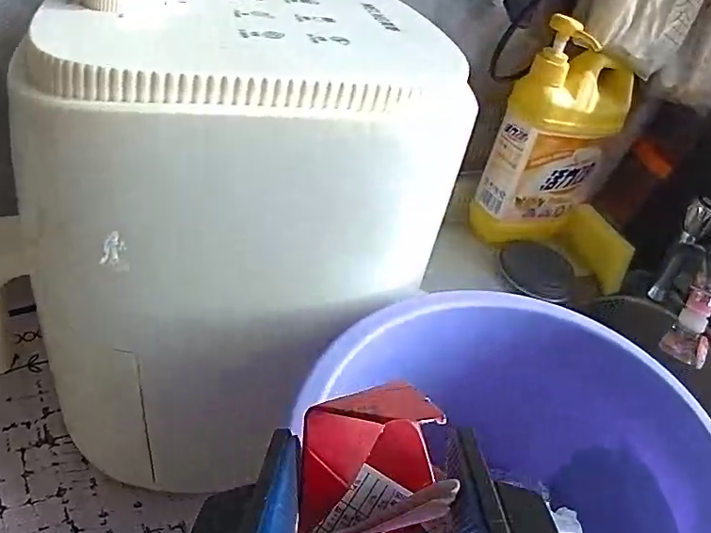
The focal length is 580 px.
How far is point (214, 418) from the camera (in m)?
0.269
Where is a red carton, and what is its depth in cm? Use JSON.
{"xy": [362, 442], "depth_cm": 11.5}
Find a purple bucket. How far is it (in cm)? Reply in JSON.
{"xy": [571, 408], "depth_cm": 27.9}
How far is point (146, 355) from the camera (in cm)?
23.2
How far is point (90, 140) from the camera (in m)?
0.168
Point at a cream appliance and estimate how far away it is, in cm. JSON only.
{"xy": [236, 148], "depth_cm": 18.0}
